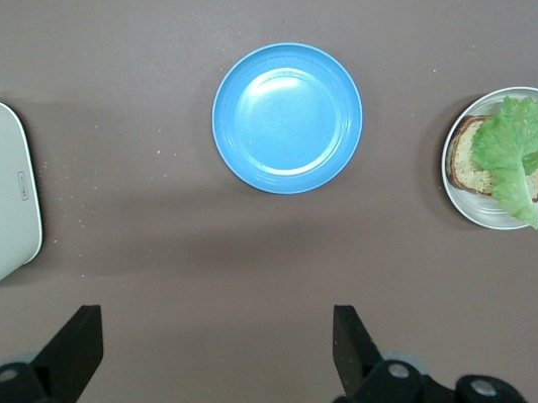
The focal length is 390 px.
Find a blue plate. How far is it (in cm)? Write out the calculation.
Position in the image: (286, 117)
Opposite edges: (287, 43), (287, 193)
Apparent size = 193 - 43 = 150 px
Real size ≈ 20.0 cm
Distance from the camera = focal length * real size / apparent size = 390 * 20.0 / 150 = 52.0 cm
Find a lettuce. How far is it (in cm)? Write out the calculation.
Position in the image: (518, 137)
Opposite edges: (500, 204), (527, 97)
Apparent size = sqrt((527 - 500)^2 + (204 - 97)^2) = 110 px
Real size ≈ 14.7 cm
Distance from the camera = focal length * real size / apparent size = 390 * 14.7 / 110 = 52.1 cm
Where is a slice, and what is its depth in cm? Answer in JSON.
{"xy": [466, 176], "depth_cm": 53.6}
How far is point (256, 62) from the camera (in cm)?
51.5
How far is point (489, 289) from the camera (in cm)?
58.7
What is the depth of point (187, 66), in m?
0.529
